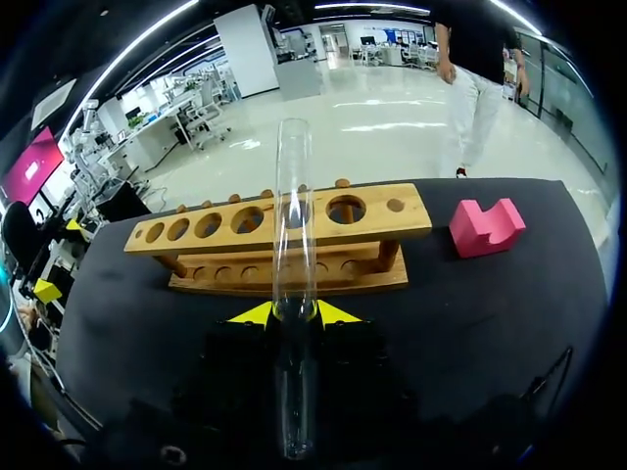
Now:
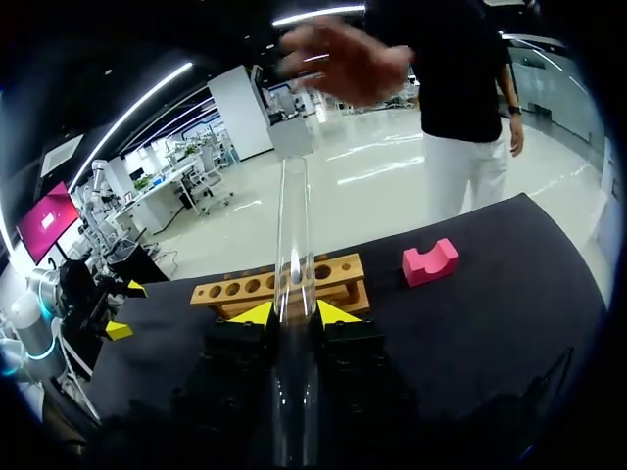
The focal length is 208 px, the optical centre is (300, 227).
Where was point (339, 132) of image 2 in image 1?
[350, 81]
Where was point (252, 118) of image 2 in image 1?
[258, 57]
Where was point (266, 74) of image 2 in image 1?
[279, 16]
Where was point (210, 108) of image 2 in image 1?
[215, 46]
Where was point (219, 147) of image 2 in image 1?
[221, 83]
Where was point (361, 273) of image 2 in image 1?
[426, 222]
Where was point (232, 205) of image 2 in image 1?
[229, 140]
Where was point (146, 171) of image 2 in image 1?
[143, 110]
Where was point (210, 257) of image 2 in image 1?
[199, 193]
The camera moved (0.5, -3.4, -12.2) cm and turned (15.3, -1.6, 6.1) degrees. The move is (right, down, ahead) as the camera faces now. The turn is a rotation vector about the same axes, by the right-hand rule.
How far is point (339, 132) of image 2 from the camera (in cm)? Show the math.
Match in image 1: (350, 81)
Lens distortion: too large to triangulate
Depth ≈ 422.7 cm
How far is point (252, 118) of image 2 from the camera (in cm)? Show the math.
Match in image 1: (258, 57)
Lens distortion: too large to triangulate
Depth ≈ 425.9 cm
